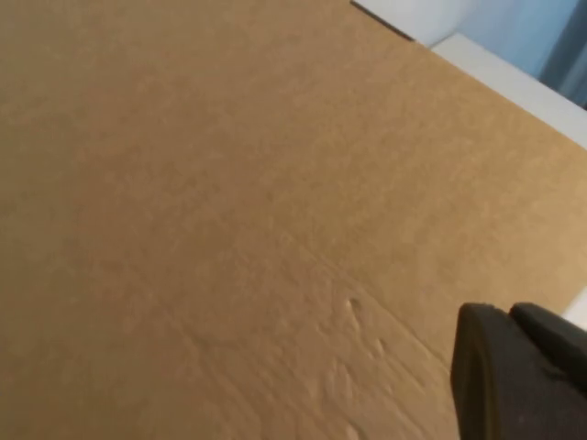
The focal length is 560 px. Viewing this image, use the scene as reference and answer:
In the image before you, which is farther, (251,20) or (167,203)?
(251,20)

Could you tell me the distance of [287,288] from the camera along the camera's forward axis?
201 millimetres

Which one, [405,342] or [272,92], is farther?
[272,92]

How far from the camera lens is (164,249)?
0.206 m

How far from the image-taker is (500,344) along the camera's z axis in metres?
0.096

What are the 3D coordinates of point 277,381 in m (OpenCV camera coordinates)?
(-0.006, 0.050, 0.179)

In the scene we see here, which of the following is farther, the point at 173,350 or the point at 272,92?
the point at 272,92

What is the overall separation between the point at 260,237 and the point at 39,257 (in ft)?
0.258

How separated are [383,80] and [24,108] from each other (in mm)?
168

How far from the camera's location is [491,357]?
0.091 metres

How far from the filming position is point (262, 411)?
173 mm

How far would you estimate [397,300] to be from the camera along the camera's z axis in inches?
8.01

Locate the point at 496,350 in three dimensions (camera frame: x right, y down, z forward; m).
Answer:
(0.033, 0.021, 0.093)

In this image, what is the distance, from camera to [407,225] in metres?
0.225

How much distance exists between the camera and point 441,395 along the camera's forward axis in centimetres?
18.3

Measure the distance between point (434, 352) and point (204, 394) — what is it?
0.078 meters

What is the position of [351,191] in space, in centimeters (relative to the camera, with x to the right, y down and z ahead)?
(2.4, -1.4, 23.4)

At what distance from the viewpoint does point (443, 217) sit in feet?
0.756

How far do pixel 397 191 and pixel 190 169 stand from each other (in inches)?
3.45

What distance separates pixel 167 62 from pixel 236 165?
0.076 metres

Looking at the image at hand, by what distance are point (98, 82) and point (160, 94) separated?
29 mm
